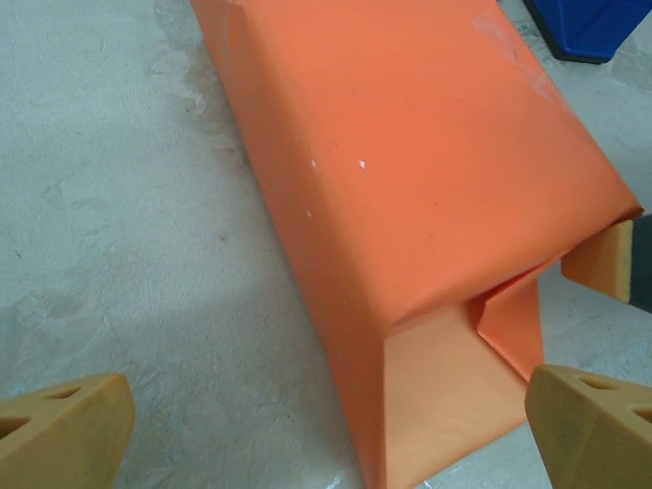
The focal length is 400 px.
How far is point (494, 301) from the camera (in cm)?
20.3
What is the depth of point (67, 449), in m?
0.073
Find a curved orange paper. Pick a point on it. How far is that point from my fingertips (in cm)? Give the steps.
Where the fingertips would meet: at (325, 386), depth: about 9.4 cm
Curved orange paper: at (429, 172), depth: about 15.2 cm
Forward = object depth - fingertip depth = 15.2 - 9.4 = 5.8 cm
Right of the fingertips: about 4.0 cm
Down from the fingertips: about -6.1 cm
Straight-line distance = sqrt(forward^2 + right^2 + down^2) = sqrt(5.8^2 + 4.0^2 + (-6.1)^2) = 9.3 cm
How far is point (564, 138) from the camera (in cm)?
17.9
